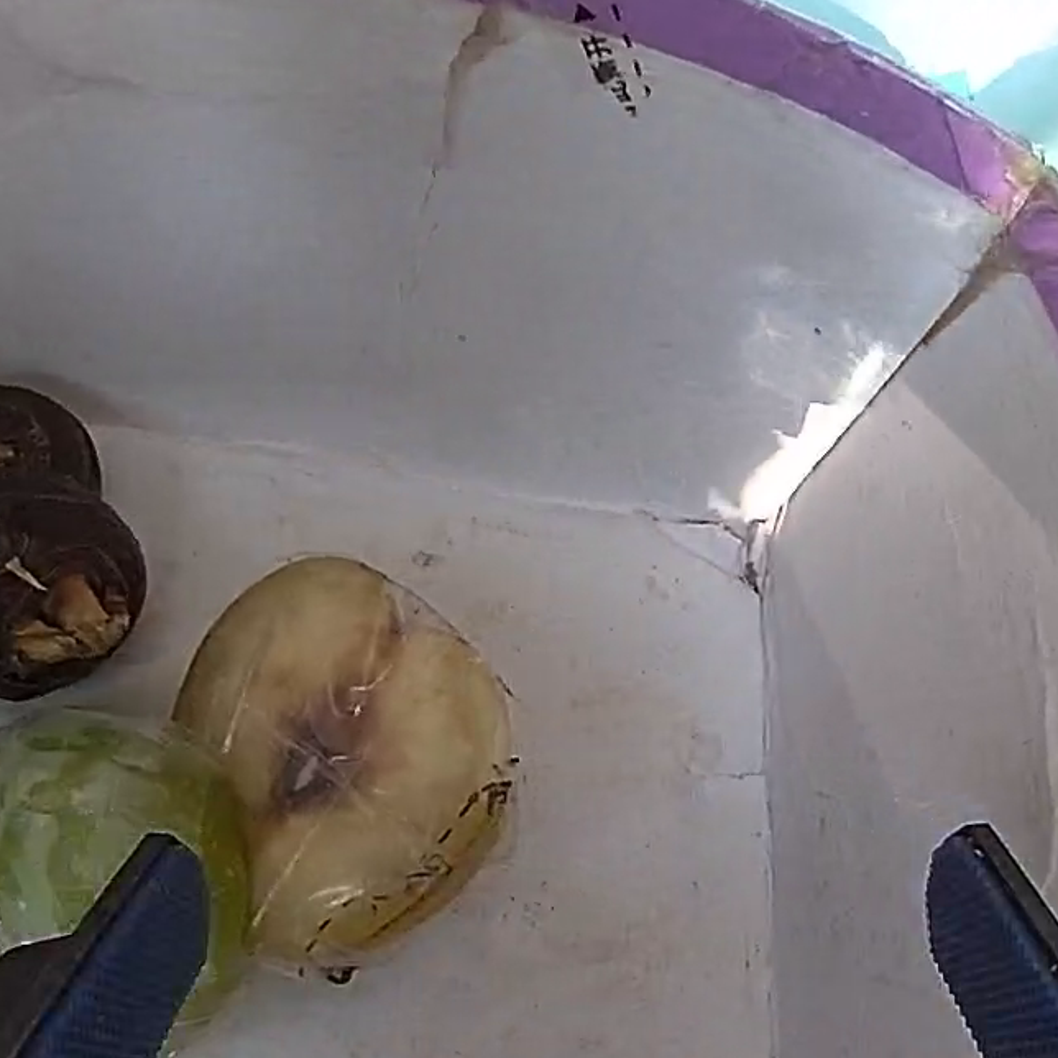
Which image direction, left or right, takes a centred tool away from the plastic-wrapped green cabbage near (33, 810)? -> right
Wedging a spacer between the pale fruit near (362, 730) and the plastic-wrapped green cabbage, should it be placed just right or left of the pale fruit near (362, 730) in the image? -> left
